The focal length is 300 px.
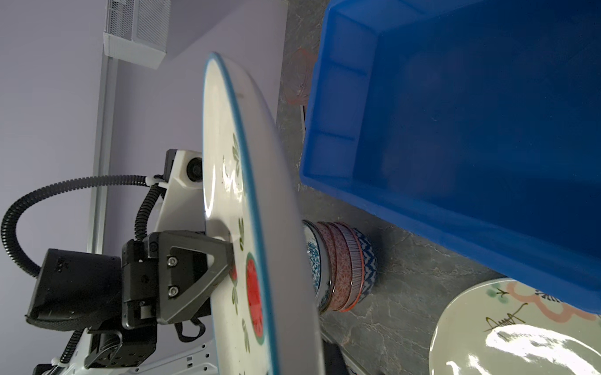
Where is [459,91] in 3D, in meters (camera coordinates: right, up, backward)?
(0.179, 0.101, -0.330)

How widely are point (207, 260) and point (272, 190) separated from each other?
0.521 feet

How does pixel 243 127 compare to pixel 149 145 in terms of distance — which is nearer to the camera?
pixel 243 127

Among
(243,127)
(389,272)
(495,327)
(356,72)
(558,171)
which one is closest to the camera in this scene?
(243,127)

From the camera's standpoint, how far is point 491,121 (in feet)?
0.97

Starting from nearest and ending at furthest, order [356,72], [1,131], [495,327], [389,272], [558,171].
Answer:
[558,171] < [495,327] < [389,272] < [356,72] < [1,131]

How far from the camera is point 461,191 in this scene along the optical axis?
12.47 inches

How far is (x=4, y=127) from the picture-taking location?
23.97 inches

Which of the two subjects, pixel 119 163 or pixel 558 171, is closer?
pixel 558 171

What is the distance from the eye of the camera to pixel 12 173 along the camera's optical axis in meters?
0.62

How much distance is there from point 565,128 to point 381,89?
238 millimetres

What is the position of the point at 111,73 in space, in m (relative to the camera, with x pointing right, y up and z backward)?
(-0.412, 0.233, -0.660)

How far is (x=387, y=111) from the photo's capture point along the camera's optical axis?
0.43 meters

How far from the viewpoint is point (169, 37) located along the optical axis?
723 mm

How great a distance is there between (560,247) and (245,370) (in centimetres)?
25.7

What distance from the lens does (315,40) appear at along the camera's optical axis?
639mm

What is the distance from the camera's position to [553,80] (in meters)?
0.25

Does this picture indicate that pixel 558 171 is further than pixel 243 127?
Yes

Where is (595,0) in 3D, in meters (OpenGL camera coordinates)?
(0.235, 0.139, -0.232)

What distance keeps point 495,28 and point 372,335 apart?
38.6 cm

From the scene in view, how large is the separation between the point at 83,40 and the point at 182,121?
0.24 meters

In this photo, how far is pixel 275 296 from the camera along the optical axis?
5.6 cm

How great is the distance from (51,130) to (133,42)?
10.69 inches
